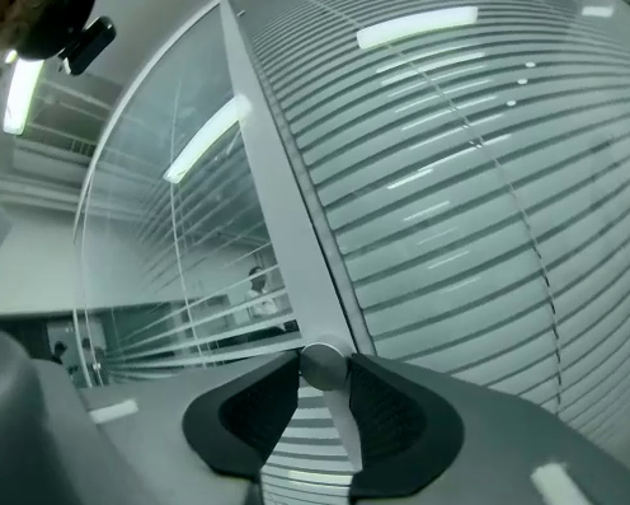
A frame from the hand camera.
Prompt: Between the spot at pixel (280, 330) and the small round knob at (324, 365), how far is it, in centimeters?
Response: 6.9 cm

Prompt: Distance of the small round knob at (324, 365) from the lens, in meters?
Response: 0.100 m

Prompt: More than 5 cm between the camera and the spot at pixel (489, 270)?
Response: Yep

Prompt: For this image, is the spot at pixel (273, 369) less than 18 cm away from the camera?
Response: Yep

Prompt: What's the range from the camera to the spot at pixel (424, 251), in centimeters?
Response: 11.6 cm

